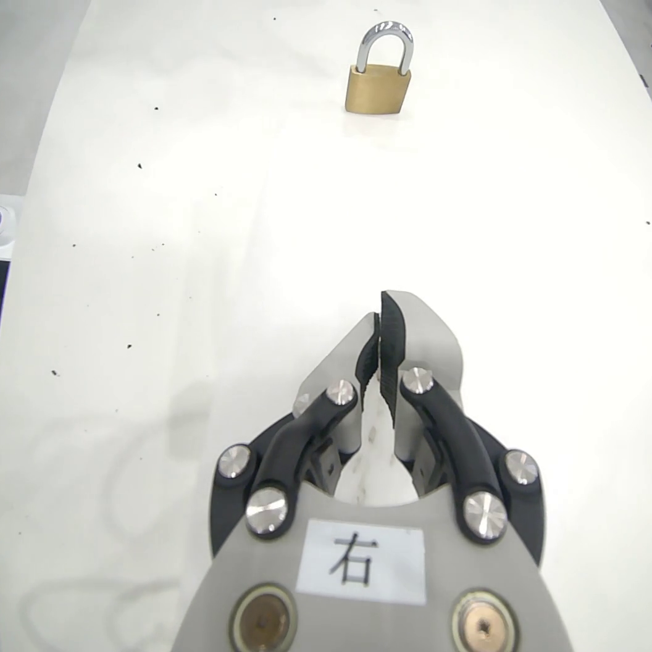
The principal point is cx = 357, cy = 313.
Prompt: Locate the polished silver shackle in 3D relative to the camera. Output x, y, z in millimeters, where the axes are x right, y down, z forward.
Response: (13, -178, 181)

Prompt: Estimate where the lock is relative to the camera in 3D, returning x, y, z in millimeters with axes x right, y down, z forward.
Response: (9, -158, 211)

